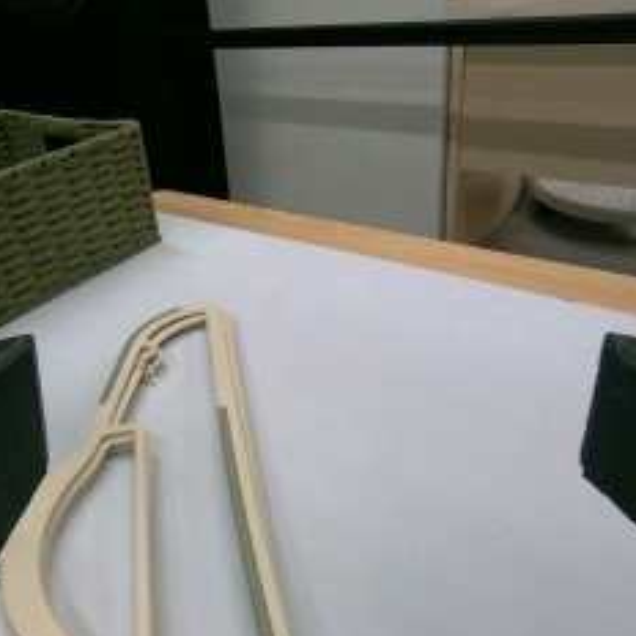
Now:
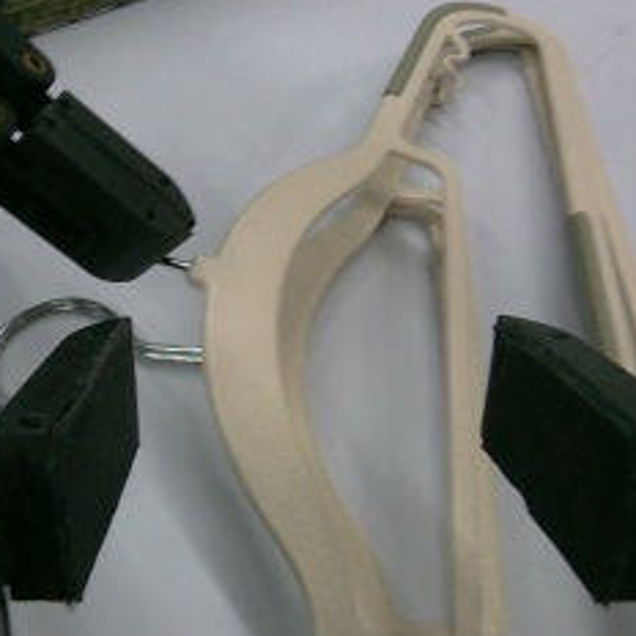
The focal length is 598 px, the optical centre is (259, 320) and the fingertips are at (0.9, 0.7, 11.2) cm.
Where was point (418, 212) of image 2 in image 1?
[126, 449]
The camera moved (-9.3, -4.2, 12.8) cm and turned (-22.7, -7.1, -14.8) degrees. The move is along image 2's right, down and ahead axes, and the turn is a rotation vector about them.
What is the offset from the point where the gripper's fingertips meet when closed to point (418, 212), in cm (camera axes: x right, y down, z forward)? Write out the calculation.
In image 1: (126, 449)
Lens distortion: small
Corrected for the turn = (126, 449) rotated by (22.7, 7.1, 14.8) degrees = (205, 183)
Shift in x = 205 - 418 = -213 px
Pixels from centre = 205 - 259 = -54 px
Depth = (focal length * move right - pixels from centre * move ahead) / shift = (598 * (-9.3) - (-54) * 12.8) / (-213) = (-5561.4 - (-691.2)) / (-213) = -4870.2 / (-213) = 22.9 cm
Right of the camera = (x - centre x) * depth / focal length = (418 - 259) * 22.9 / 598 = 6.1 cm
Down from the camera = (y - centre y) * depth / focal length = (212 - 320) * 22.9 / 598 = -4.1 cm
From the fingertips = (right, down, depth) - fingertips = (6.1, -4.1, 22.9) - (0.9, 0.7, 11.2) = (5.2, -4.8, 11.7) cm
Would the fingertips close on that exact spot? no
